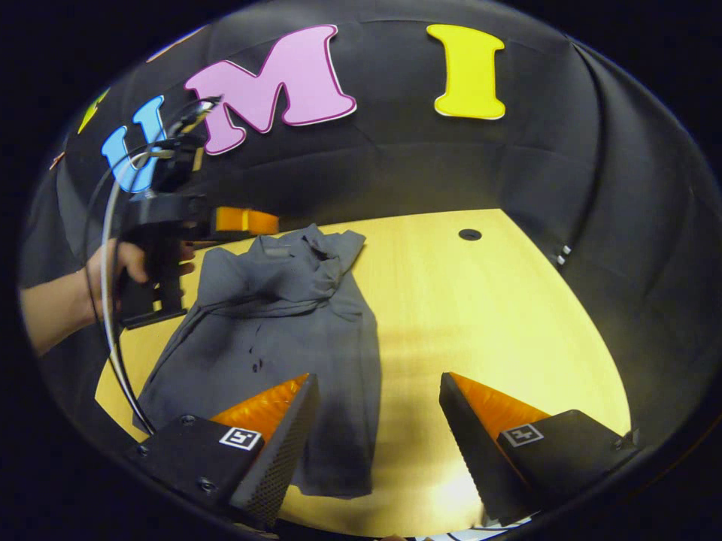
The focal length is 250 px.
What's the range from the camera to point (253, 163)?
The z-distance from the camera to point (253, 163) is 49.9 cm.
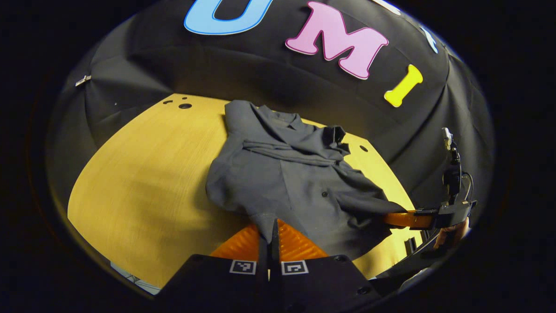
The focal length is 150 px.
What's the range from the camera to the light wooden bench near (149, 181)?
The z-distance from the camera to the light wooden bench near (149, 181) is 20.7 cm.
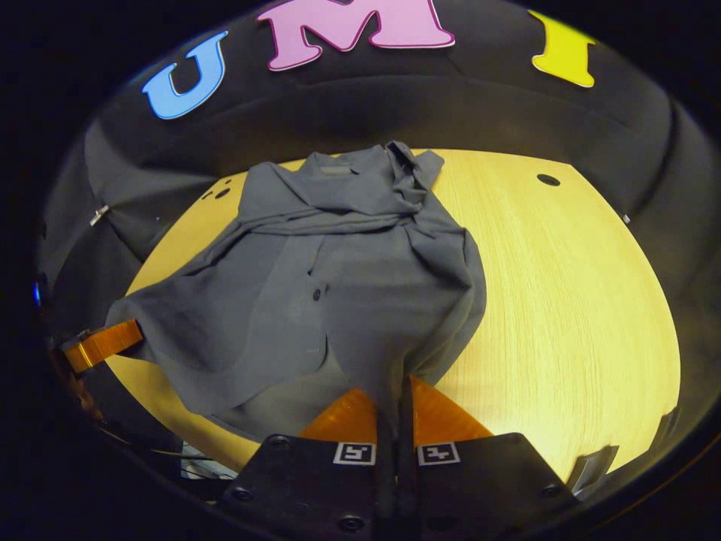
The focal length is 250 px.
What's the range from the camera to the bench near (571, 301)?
The z-distance from the camera to the bench near (571, 301) is 21.1 cm.
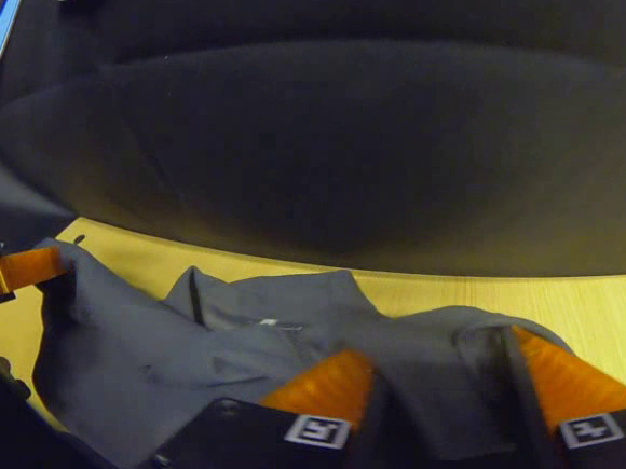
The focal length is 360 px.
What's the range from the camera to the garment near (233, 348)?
The z-distance from the camera to the garment near (233, 348) is 27.9 cm.
